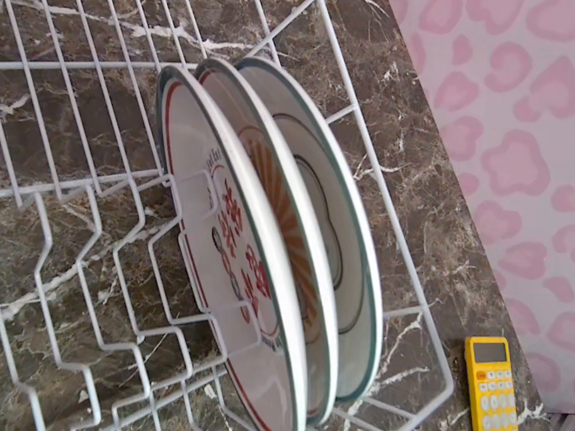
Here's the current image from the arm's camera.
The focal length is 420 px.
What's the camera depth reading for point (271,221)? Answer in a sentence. Point (271,221) lies at roughly 153 millimetres from the camera.
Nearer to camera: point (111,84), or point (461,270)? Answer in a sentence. Of point (111,84) and point (461,270), the lower depth value goes to point (111,84).
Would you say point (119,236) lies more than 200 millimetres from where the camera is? Yes
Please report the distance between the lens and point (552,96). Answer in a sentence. Point (552,96) is at a depth of 636 millimetres.
